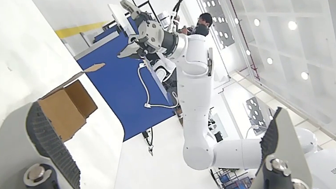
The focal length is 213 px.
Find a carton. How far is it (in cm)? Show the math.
Position in the image: (67, 112)
Edge pixels: (56, 88), (81, 127)
Size in pixels = √((81 − 56)² + (127 − 88)²) = 46 px
Real size ≈ 7.5 cm
Depth = focal length × real size / size in pixels = 213 × 7.5 / 46 = 34.7 cm
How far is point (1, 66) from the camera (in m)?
0.388
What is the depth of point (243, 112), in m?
6.335
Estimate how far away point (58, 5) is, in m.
2.600
